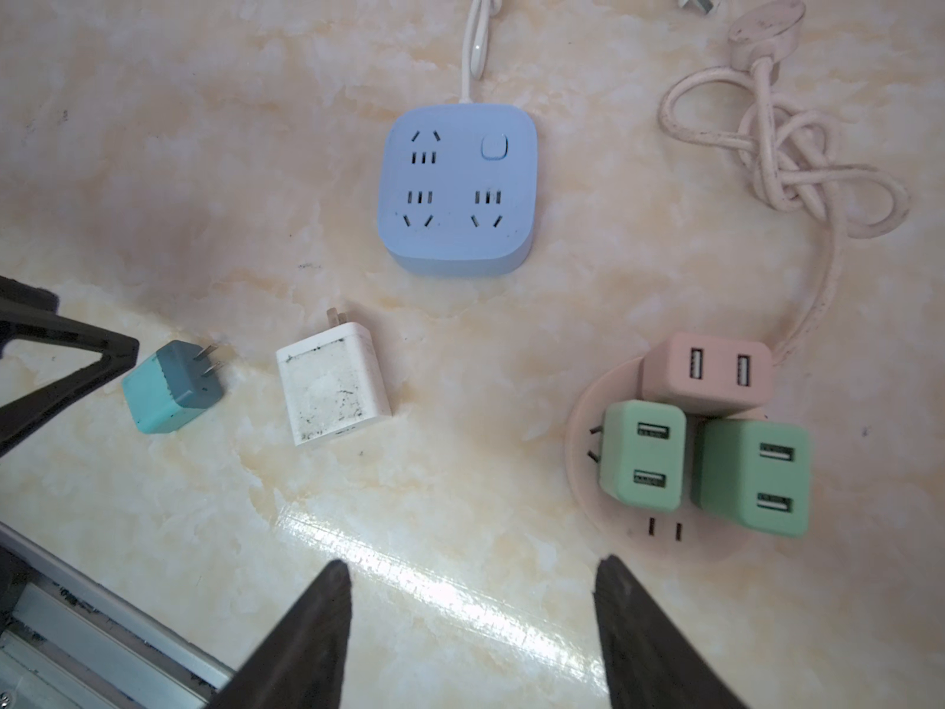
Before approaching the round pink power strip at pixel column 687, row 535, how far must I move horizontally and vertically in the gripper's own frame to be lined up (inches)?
right 4.2in, down 2.9in
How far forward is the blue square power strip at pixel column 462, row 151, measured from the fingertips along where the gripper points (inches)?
8.3in
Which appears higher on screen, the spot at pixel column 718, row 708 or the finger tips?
the finger tips
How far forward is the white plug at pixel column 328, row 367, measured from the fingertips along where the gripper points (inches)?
5.6in
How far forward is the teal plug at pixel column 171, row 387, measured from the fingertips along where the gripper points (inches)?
5.9in
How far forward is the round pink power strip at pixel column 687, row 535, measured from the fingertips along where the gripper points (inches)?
3.0in
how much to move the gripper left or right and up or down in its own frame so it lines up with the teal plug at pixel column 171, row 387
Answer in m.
left 0.189m, down 0.040m
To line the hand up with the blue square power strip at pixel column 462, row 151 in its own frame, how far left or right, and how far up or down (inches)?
left 0.2in, up 3.3in
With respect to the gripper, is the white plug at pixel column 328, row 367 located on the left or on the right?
left
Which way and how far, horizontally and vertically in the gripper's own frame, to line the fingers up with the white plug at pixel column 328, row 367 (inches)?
left 3.3in, down 0.9in
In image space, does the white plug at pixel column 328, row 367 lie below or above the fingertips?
above
